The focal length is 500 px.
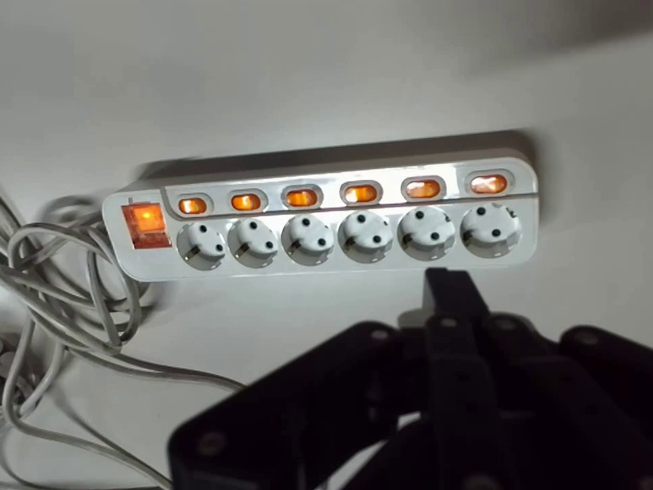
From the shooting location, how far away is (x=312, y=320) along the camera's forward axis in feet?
1.404

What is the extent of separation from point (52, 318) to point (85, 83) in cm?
21.4

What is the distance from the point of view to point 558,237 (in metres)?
0.354

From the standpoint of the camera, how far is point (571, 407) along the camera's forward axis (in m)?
0.086

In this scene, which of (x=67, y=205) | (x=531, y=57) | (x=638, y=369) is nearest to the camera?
(x=638, y=369)

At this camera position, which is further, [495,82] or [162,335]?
[162,335]

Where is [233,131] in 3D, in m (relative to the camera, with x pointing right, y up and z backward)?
(-0.069, 0.085, -0.381)

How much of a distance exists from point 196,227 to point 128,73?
0.125 m

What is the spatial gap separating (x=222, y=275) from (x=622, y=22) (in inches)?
12.49

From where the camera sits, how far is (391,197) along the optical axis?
342 millimetres

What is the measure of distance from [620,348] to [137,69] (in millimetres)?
372

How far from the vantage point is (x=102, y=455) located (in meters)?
0.543

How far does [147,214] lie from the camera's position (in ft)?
1.240

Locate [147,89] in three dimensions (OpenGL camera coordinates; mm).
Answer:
(-133, 116, -384)

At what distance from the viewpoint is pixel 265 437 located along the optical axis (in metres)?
0.088

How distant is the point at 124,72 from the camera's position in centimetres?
38.3

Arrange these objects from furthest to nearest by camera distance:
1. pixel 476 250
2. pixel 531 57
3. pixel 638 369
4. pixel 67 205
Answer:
pixel 67 205 > pixel 476 250 > pixel 531 57 > pixel 638 369

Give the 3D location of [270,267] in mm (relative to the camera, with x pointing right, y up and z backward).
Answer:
(-42, -17, -378)

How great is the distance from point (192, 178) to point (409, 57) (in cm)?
17.8

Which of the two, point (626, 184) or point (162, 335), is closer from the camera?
point (626, 184)

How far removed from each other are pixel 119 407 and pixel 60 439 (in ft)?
0.232

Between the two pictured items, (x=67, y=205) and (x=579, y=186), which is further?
(x=67, y=205)

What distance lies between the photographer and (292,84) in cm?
35.7
